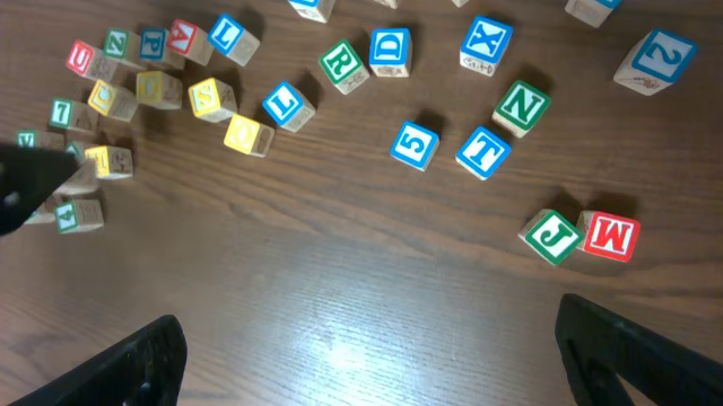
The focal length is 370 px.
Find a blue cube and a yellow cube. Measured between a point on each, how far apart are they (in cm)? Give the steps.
Blue cube: pixel (482, 153), depth ≈ 27.8 cm
Yellow cube: pixel (250, 135), depth ≈ 33.2 cm
Offset across the image ≈ 19.4 cm
Depth offset = 33.2 − 27.8 = 5.4 cm
Distance = √(offset across the image² + depth offset²) = √(19.4² + 5.4²) = 20.1 cm
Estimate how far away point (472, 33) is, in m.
0.280
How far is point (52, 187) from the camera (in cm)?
27.0
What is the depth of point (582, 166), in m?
0.288
